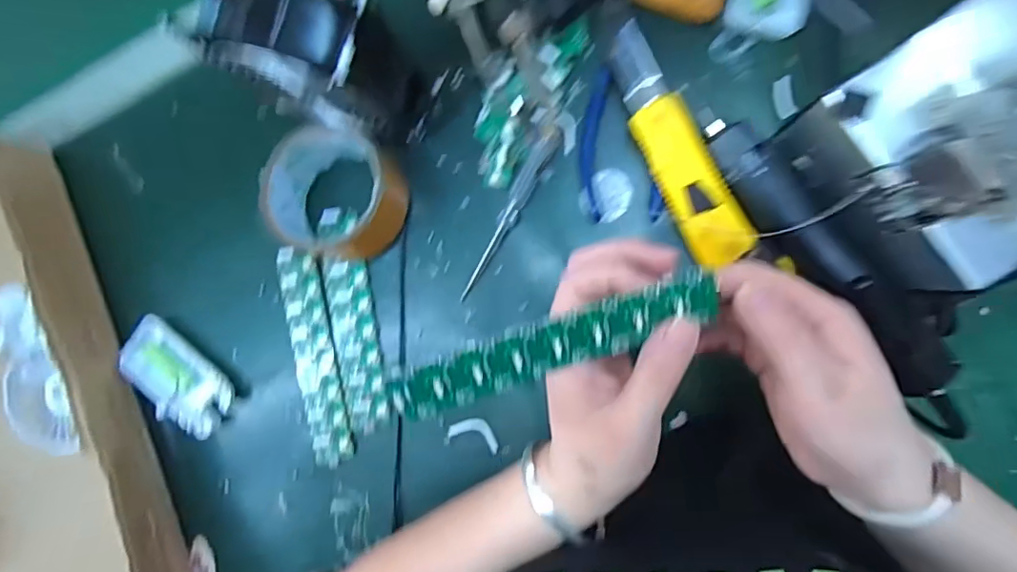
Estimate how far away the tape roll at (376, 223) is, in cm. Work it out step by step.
Edge pixels: (259, 191), (409, 191)
Actual size: about 10.8 cm
Size in the image = 409 - 259 = 150 px
Focal length: about 530 px
Depth = focal length * actual size / size in the image = 530 * 10.8 / 150 = 38.2 cm
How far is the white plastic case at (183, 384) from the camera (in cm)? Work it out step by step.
Edge pixels: (127, 340), (221, 423)
Actual size: about 9.8 cm
Size in the image = sqrt((221 - 127)^2 + (423 - 340)^2) = 125 px
Depth = focal length * actual size / size in the image = 530 * 9.8 / 125 = 41.6 cm
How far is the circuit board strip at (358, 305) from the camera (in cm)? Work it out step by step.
Edge pixels: (334, 208), (372, 429)
Actual size: about 16.7 cm
Size in the image = sqrt((372 - 334)^2 + (429 - 208)^2) = 224 px
Depth = focal length * actual size / size in the image = 530 * 16.7 / 224 = 39.5 cm
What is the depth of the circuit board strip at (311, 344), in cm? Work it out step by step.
Edge pixels: (290, 246), (336, 466)
Actual size: about 16.9 cm
Size in the image = sqrt((336 - 290)^2 + (466 - 246)^2) = 225 px
Depth = focal length * actual size / size in the image = 530 * 16.9 / 225 = 39.8 cm
